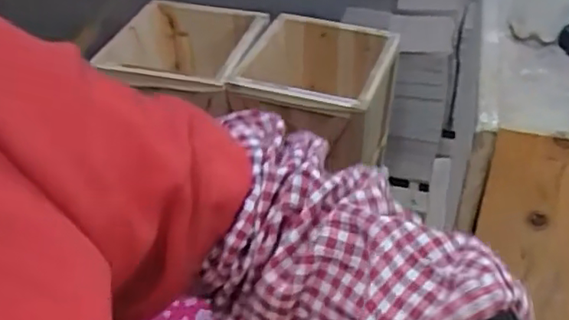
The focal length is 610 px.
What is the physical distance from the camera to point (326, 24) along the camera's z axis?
116.4 cm

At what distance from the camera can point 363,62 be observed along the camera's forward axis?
112.8 centimetres

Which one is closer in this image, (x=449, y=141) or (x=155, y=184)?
(x=155, y=184)

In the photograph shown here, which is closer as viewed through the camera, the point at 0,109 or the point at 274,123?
the point at 0,109

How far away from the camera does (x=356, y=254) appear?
293mm

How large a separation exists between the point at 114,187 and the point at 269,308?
0.107 metres

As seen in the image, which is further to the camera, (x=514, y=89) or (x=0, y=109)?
(x=514, y=89)

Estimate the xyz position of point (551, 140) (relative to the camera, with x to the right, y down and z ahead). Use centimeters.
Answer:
(22.6, -1.6, 49.1)

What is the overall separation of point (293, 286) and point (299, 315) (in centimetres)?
2.3

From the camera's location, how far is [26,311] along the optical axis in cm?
18.2

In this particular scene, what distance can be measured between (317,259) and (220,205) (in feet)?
0.175

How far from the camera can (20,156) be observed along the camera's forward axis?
209 millimetres

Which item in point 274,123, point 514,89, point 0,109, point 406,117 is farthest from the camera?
point 406,117

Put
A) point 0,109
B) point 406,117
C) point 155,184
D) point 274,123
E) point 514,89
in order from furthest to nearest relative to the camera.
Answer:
point 406,117 → point 514,89 → point 274,123 → point 155,184 → point 0,109

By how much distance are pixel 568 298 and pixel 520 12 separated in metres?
0.310

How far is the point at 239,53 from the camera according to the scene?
120.4cm

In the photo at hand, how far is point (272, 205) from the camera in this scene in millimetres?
319

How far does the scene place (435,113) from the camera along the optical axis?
1728 mm

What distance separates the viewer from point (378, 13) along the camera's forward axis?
212.5cm

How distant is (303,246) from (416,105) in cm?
147.2

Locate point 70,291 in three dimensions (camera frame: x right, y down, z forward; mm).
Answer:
(-61, 38, 188)

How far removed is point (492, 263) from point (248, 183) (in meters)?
0.126

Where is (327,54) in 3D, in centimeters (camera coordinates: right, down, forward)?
(8.5, -20.3, 116.6)
